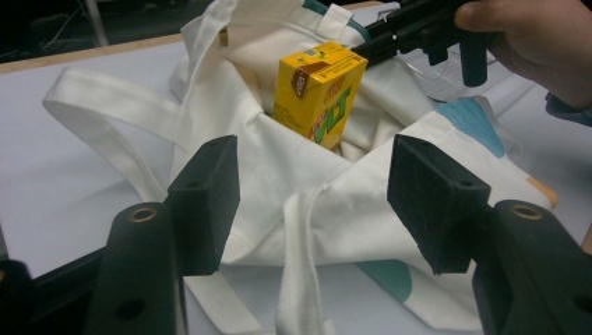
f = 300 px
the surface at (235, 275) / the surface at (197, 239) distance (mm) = 151
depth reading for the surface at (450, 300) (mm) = 220
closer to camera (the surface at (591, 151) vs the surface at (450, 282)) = surface at (450, 282)
